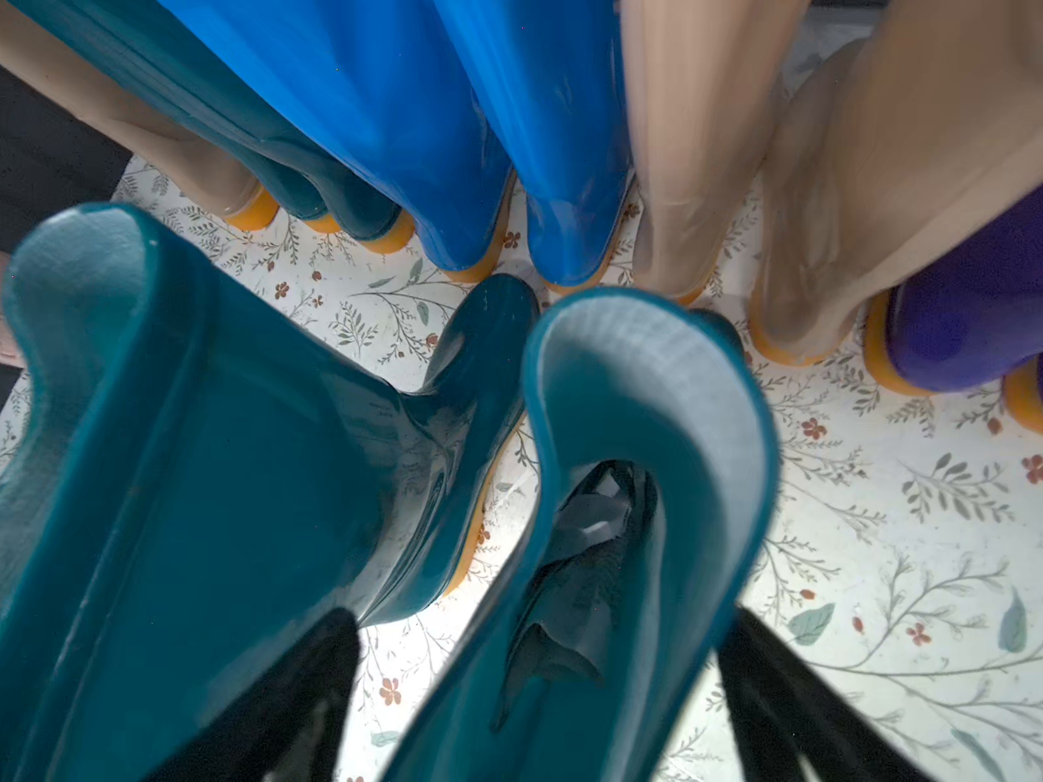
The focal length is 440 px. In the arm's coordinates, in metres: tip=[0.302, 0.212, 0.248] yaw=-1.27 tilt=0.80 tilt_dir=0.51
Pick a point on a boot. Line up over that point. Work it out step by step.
Boot: at (144, 568)
Spot straight below the gripper: (612, 566)
Error right in the picture ~ -0.096 m
Error up in the picture ~ 0.010 m
Picture right, in the arm's axes = (cos(yaw), sin(yaw)) = (cos(-1.27), sin(-1.27)) = (0.296, -0.955)
Picture up, in the arm's axes = (-sin(yaw), cos(yaw)) = (0.955, 0.296)
Move = error right * picture right + error up * picture up = -0.096 * (0.296, -0.955) + 0.010 * (0.955, 0.296) = (-0.019, 0.095) m
New position = tip + move = (0.302, 0.212) + (-0.019, 0.095) = (0.283, 0.307) m
Distance to move = sqrt((-0.019)**2 + 0.095**2) = 0.097 m
Already lined up (within 0.02 m)? 0.097 >= 0.02, so no
